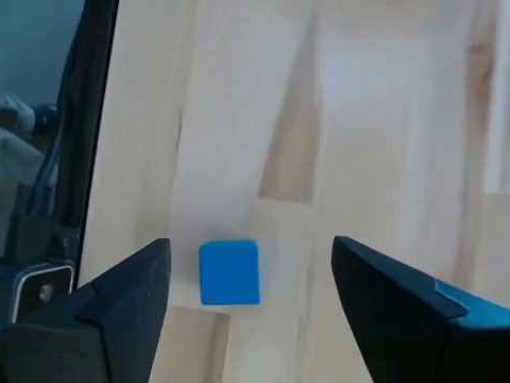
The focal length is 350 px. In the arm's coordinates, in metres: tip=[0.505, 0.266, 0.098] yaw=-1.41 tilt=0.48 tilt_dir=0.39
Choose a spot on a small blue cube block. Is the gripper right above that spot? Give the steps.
Small blue cube block: at (228, 256)
Going straight down, the gripper lands at: (260, 239)
Error right in the image ≈ -0.015 m
Error up in the image ≈ -0.008 m
Image right, in the arm's axes = (cos(yaw), sin(yaw)) = (cos(-1.41), sin(-1.41)) = (0.160, -0.987)
Image up, in the arm's axes = (-sin(yaw), cos(yaw)) = (0.987, 0.160)
Move = error right · image right + error up · image up = -0.015 · (0.160, -0.987) + (-0.008) · (0.987, 0.160) = (-0.010, 0.014) m
New position = tip + move = (0.505, 0.266) + (-0.010, 0.014) = (0.495, 0.280) m
Distance to move = √((-0.010)² + 0.014²) = 0.017 m
Lined up (within 0.02 m)? 0.017 < 0.02, so yes
